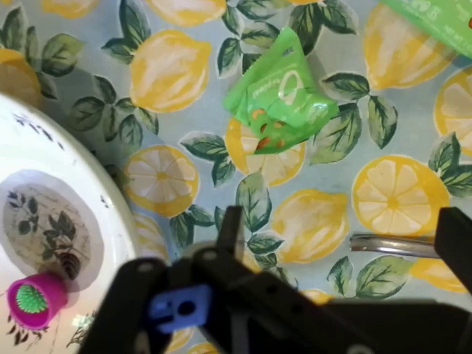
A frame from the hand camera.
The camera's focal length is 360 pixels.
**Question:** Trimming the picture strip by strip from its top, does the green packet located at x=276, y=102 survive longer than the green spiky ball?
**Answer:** no

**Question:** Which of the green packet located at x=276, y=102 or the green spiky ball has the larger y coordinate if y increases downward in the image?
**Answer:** the green spiky ball

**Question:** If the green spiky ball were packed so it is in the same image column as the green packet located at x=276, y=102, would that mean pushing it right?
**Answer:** yes

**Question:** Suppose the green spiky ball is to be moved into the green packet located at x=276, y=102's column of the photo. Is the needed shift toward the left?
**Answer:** no

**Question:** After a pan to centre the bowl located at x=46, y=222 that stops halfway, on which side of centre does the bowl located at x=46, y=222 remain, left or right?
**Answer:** left

